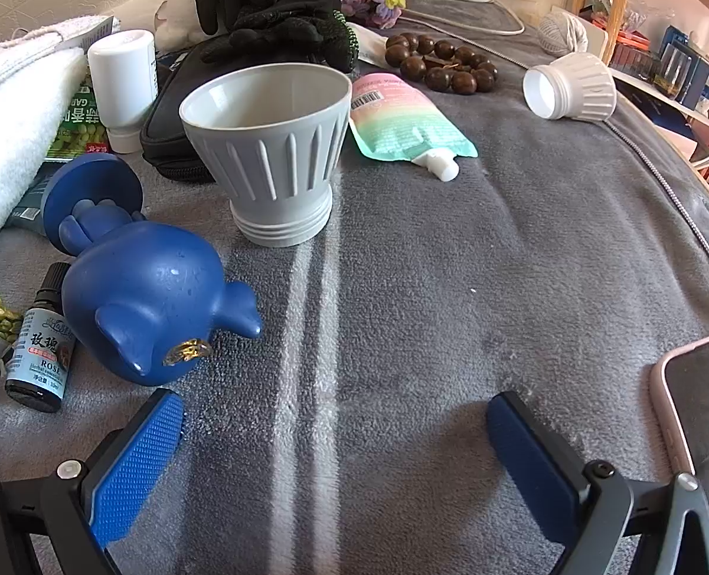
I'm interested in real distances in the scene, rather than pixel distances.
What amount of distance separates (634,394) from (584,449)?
1.58 inches

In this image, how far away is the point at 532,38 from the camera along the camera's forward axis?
1.269ft

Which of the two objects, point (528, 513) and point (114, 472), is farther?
point (528, 513)

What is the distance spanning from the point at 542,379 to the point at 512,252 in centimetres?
6.4

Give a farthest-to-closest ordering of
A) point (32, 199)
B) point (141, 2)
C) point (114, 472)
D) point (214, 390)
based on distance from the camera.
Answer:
1. point (141, 2)
2. point (32, 199)
3. point (214, 390)
4. point (114, 472)

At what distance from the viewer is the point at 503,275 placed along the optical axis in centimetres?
15.6

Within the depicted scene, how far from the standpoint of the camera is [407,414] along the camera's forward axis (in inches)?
4.76

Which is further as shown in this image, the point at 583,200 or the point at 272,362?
the point at 583,200

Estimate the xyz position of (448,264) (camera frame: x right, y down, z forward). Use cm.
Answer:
(4.2, -1.0, 15.8)

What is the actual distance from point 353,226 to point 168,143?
0.107 meters

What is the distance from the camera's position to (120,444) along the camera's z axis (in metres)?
0.073

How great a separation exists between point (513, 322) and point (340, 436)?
8.4 cm

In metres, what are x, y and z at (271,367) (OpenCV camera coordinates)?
(-0.031, 0.030, 0.130)

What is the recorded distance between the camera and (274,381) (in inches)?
5.00

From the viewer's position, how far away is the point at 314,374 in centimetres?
12.9

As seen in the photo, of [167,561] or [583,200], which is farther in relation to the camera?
[583,200]

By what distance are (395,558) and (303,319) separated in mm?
95

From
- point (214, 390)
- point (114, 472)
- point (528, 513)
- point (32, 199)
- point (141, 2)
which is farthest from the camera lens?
point (141, 2)

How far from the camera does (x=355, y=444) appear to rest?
0.114 metres

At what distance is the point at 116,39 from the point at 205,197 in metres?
0.128

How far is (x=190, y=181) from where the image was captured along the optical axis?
0.185 meters

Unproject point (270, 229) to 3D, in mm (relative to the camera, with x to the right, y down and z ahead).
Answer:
(-35, -25, 149)

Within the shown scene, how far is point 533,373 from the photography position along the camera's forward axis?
0.424ft
